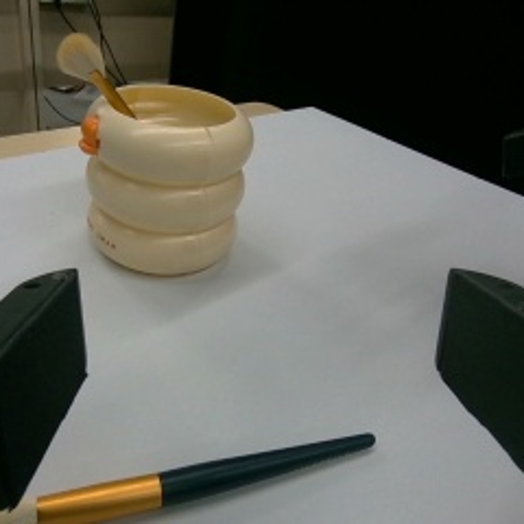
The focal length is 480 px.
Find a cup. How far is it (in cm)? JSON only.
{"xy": [171, 153], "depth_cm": 25.4}
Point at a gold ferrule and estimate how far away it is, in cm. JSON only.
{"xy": [108, 501], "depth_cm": 17.6}
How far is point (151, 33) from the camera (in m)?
1.662
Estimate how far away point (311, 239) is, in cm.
37.8
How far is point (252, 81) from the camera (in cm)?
141.8
